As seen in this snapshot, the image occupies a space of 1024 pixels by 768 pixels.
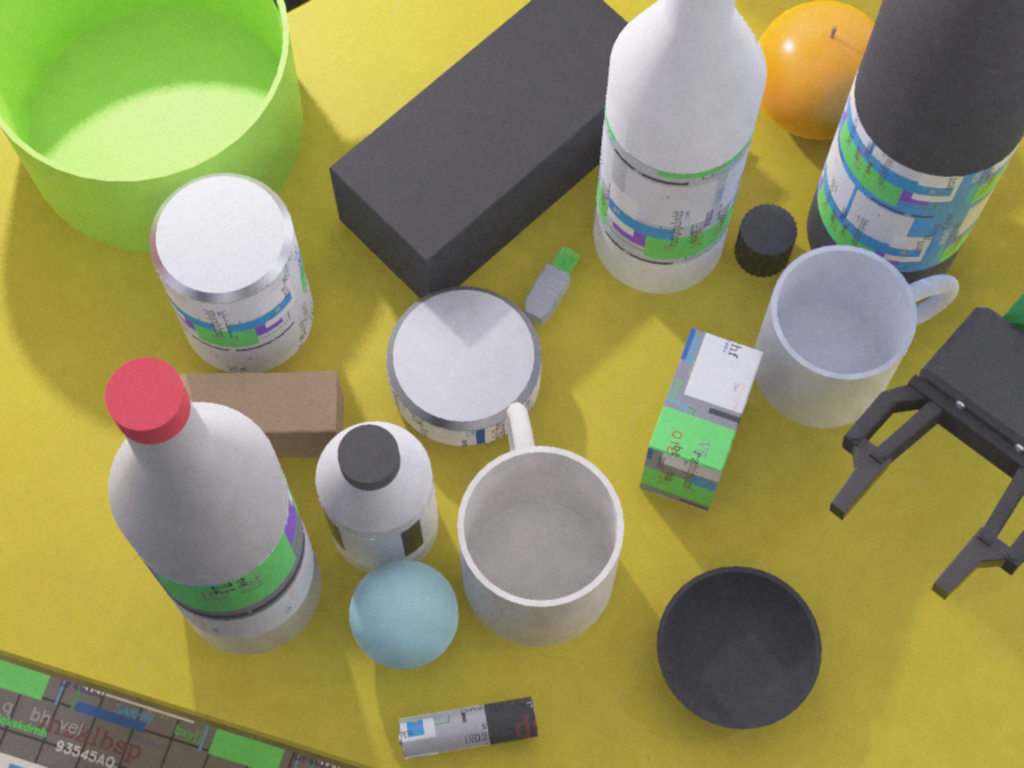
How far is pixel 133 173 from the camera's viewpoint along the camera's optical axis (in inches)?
41.50

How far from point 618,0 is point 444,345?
0.264m

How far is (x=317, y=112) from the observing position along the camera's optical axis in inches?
42.24

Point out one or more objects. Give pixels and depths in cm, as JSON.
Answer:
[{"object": "plug", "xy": [550, 286], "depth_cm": 101.7}, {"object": "battery", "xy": [467, 727], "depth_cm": 92.5}]

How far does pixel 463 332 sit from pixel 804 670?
25.7 cm

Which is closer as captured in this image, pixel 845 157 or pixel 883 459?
pixel 883 459

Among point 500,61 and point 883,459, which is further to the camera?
point 500,61

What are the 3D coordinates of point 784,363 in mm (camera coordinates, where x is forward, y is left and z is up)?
(951, -144, 11)

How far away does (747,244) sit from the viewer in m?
1.009

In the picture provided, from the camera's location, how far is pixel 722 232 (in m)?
0.991

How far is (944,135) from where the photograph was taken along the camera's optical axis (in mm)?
848

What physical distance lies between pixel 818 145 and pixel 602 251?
15.0 centimetres

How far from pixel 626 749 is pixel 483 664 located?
0.087 m

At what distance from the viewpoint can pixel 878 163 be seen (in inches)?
35.47

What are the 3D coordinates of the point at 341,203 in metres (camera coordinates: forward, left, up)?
(1.018, 0.096, 0.102)

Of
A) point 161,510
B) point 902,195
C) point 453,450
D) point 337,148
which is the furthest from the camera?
point 337,148

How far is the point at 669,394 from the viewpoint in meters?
0.933

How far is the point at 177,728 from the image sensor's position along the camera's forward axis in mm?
1589
